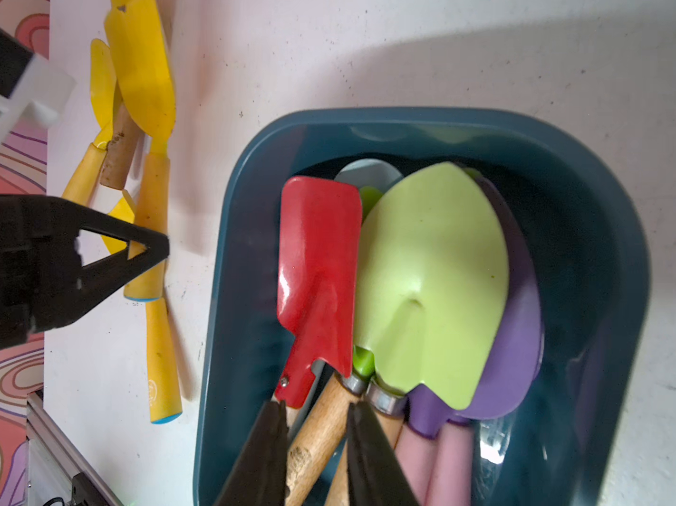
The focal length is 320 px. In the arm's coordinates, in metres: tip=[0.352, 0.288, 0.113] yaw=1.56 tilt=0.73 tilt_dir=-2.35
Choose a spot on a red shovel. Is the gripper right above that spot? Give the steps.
Red shovel: pixel (320, 204)
Going straight down, the gripper lands at: (400, 356)
Gap right in the image ≈ -0.039 m
Gap up in the image ≈ 0.068 m
Image right, in the arm's axes = (cos(yaw), sin(yaw)) = (cos(1.56), sin(1.56)) = (0.011, 1.000)
Image up, in the arm's axes = (-sin(yaw), cos(yaw)) = (-1.000, 0.011)
Move = gap right · image right + gap up · image up = -0.039 · (0.011, 1.000) + 0.068 · (-1.000, 0.011) = (-0.068, -0.038) m
Goal = tip + move = (0.352, 0.288) + (-0.068, -0.038) = (0.284, 0.250) m
Distance to move = √((-0.068)² + (-0.038)²) = 0.078 m
Lined up (within 0.02 m)? 0.078 ≥ 0.02, so no
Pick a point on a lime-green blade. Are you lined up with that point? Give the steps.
Lime-green blade: pixel (434, 259)
Going straight down, the gripper lands at: (400, 356)
Gap right in the image ≈ 0.017 m
Gap up in the image ≈ 0.043 m
Image right, in the arm's axes = (cos(yaw), sin(yaw)) = (cos(1.56), sin(1.56)) = (0.011, 1.000)
Image up, in the arm's axes = (-sin(yaw), cos(yaw)) = (-1.000, 0.011)
Move = gap right · image right + gap up · image up = 0.017 · (0.011, 1.000) + 0.043 · (-1.000, 0.011) = (-0.043, 0.017) m
Goal = tip + move = (0.352, 0.288) + (-0.043, 0.017) = (0.309, 0.305) m
Distance to move = √((-0.043)² + 0.017²) = 0.046 m
Lined up (within 0.02 m)? 0.046 ≥ 0.02, so no
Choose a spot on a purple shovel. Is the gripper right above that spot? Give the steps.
Purple shovel: pixel (514, 360)
Going straight down, the gripper lands at: (400, 356)
Gap right in the image ≈ 0.046 m
Gap up in the image ≈ 0.004 m
Image right, in the arm's axes = (cos(yaw), sin(yaw)) = (cos(1.56), sin(1.56)) = (0.011, 1.000)
Image up, in the arm's axes = (-sin(yaw), cos(yaw)) = (-1.000, 0.011)
Move = gap right · image right + gap up · image up = 0.046 · (0.011, 1.000) + 0.004 · (-1.000, 0.011) = (-0.003, 0.046) m
Goal = tip + move = (0.352, 0.288) + (-0.003, 0.046) = (0.349, 0.334) m
Distance to move = √((-0.003)² + 0.046²) = 0.046 m
Lined up (within 0.02 m)? 0.046 ≥ 0.02, so no
